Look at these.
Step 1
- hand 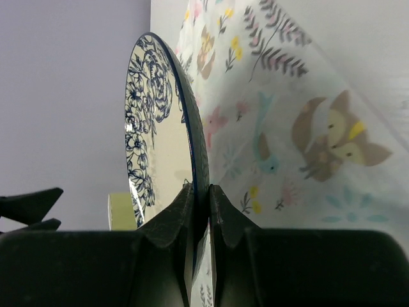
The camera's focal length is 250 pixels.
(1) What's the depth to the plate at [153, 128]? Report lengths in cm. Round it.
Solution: 24 cm.
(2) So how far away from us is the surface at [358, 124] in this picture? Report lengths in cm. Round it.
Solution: 15 cm.
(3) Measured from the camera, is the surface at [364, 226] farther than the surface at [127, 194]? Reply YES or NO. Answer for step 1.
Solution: NO.
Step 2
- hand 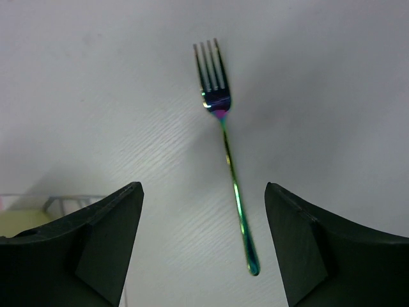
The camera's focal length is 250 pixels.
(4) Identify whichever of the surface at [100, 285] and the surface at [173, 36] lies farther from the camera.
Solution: The surface at [173, 36].
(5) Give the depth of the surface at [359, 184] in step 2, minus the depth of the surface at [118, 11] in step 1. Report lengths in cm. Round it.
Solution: -42 cm.
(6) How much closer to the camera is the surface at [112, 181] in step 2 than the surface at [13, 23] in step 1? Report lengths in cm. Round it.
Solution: 32 cm.
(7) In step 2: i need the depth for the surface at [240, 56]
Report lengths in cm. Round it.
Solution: 20 cm.
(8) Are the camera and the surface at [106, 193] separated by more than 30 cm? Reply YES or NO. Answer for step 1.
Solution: YES.
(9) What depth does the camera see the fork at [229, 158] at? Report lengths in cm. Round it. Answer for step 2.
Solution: 22 cm.
